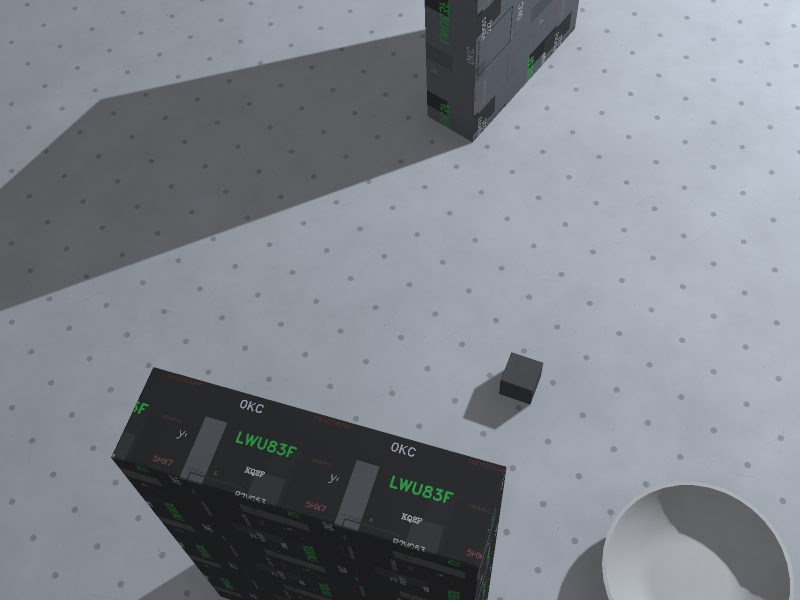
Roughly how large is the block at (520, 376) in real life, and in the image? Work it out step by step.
Real size ≈ 3.7 cm
Endpoints: (513, 398), (527, 358)
Size in the image = √((527 - 513)² + (398 - 358)²) = 42 px
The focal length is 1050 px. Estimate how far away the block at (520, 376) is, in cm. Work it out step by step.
Distance = focal length × real size / size in the image = 1050 × 3.7 / 42 = 92.5 cm
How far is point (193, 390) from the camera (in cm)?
57.2
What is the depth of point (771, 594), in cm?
79.3
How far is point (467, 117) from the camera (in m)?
1.00
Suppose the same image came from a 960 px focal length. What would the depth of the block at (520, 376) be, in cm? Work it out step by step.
Distance = focal length × real size / size in the image = 960 × 3.7 / 42 = 84.6 cm
